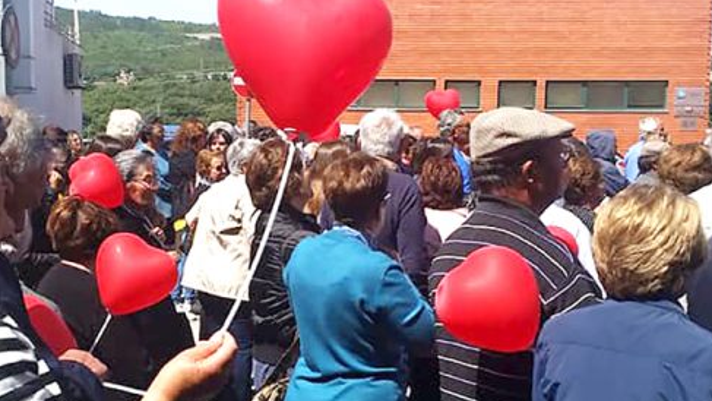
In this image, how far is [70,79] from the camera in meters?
33.6

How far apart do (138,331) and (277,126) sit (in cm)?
158

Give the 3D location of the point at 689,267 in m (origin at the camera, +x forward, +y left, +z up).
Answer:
(2.72, -0.87, -0.17)

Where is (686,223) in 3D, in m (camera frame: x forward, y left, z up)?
(2.71, -0.86, -0.06)

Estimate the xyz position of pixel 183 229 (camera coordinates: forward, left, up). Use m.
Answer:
(8.25, 1.40, -0.23)

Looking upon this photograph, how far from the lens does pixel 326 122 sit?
3.37 m

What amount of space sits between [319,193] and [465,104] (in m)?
32.1

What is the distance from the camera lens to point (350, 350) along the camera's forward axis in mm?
3445

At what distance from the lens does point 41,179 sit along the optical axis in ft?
9.45

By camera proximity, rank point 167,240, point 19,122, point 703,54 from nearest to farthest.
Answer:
point 19,122
point 167,240
point 703,54

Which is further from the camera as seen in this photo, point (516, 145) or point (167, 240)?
point (167, 240)

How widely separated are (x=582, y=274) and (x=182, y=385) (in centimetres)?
161

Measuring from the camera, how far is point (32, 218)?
5628 mm

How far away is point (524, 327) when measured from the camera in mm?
2857

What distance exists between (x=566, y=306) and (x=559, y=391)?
1.18ft

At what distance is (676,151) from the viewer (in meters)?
5.58

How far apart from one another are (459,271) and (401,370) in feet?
2.36

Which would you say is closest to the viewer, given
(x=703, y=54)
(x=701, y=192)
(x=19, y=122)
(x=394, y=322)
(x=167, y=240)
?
(x=19, y=122)

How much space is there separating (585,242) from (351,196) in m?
1.44

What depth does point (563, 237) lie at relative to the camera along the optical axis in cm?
394

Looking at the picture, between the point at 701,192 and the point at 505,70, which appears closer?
the point at 701,192

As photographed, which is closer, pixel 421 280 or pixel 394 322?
pixel 394 322

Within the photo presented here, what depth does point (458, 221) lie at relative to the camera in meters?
5.61
